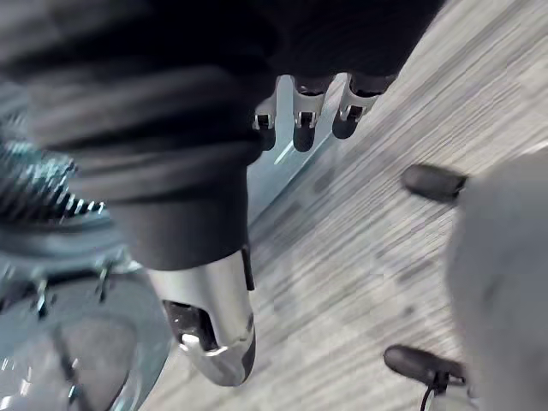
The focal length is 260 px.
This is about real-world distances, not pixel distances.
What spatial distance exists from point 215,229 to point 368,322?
0.652 m

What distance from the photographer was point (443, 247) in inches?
21.24

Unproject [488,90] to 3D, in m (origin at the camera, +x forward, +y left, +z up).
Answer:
(0.497, -0.430, 0.242)

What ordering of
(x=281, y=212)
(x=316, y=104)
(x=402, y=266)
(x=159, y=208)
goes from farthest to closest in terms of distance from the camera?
(x=281, y=212) → (x=402, y=266) → (x=316, y=104) → (x=159, y=208)

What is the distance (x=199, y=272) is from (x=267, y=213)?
67.3cm

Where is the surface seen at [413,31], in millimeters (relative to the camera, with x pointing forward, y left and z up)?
(61, -35, 44)

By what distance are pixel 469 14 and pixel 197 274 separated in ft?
2.422

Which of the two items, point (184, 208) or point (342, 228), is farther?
point (342, 228)

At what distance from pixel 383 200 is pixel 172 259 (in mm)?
600

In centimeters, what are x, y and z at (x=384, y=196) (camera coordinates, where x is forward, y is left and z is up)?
(59.2, -26.8, 4.2)

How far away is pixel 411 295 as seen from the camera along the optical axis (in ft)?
1.872

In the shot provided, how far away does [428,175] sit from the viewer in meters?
0.536

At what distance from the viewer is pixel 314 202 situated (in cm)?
67.4

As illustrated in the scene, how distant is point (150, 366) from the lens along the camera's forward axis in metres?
0.492

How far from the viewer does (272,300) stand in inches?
29.28

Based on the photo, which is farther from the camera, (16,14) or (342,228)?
(342,228)

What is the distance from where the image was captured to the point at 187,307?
8.0 cm

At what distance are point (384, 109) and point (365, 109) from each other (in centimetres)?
52.1

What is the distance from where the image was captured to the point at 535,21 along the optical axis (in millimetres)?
455

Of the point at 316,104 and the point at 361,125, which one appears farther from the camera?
the point at 361,125

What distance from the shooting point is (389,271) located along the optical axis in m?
0.591

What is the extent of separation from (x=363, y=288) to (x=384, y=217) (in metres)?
0.178

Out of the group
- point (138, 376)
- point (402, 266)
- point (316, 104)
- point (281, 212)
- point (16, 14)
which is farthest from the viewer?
point (281, 212)
